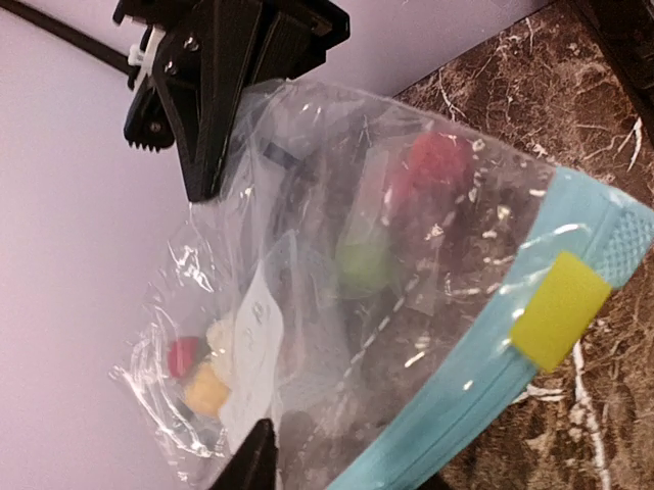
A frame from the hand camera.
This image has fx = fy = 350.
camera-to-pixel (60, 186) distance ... 559mm.
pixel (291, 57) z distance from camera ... 124mm.
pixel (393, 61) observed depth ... 580mm.
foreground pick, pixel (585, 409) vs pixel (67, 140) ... Pixel (585, 409).
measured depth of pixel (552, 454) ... 175mm.
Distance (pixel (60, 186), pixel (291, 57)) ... 665mm.
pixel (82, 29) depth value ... 596mm.
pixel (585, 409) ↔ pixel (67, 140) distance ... 881mm.
